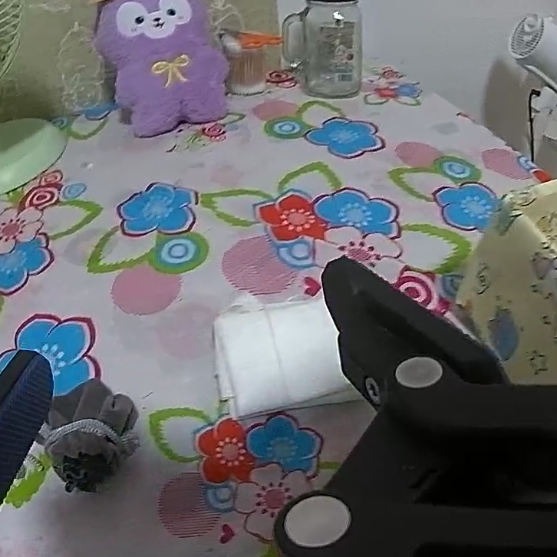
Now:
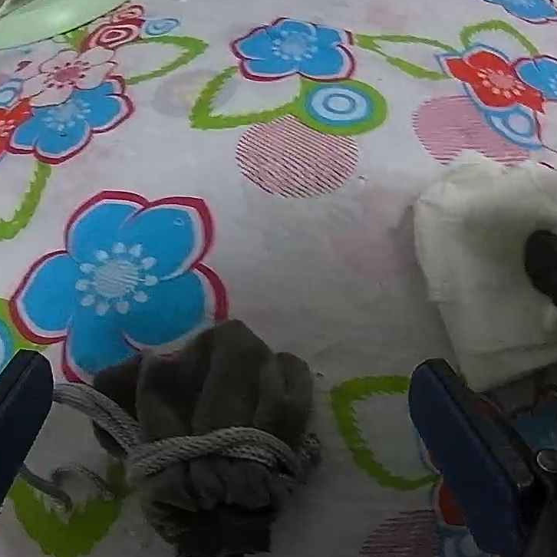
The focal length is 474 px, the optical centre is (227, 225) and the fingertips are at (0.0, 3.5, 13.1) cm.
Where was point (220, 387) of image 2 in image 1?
[84, 407]
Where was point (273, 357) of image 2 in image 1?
[112, 394]
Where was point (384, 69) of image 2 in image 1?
[213, 221]
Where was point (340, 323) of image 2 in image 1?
[159, 382]
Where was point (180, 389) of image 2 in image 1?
[67, 408]
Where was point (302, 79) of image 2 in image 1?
[158, 234]
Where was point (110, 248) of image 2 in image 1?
[40, 347]
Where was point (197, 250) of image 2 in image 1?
[86, 347]
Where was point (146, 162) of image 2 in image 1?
[60, 295]
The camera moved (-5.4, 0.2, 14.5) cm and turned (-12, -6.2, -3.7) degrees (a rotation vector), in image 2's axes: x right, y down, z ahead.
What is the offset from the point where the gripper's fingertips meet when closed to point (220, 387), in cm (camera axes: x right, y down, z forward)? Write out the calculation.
Match in image 1: (84, 407)
Lens distortion: too large to triangulate
Depth ≈ 11.2 cm
Right of the camera ≈ -0.2 cm
Down from the camera ≈ 4.0 cm
From the fingertips = (right, down, depth) − fingertips = (-0.2, 4.0, 11.2) − (0.0, 3.5, 13.1) = (-0.2, 0.5, -1.9) cm
Between the fingers? yes
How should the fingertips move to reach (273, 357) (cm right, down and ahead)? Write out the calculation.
Match in image 1: (112, 394)
Lens distortion: too large to triangulate
Depth ≈ 12.4 cm
Right of the camera = (x − centre x) × depth ÷ focal length = (273 − 227) × 12.4 ÷ 474 = 1.2 cm
Down from the camera = (y − centre y) × depth ÷ focal length = (357 − 225) × 12.4 ÷ 474 = 3.5 cm
From the fingertips = (right, down, depth) − fingertips = (1.2, 3.5, 12.4) − (0.0, 3.5, 13.1) = (1.2, 0.0, -0.7) cm
Between the fingers? yes
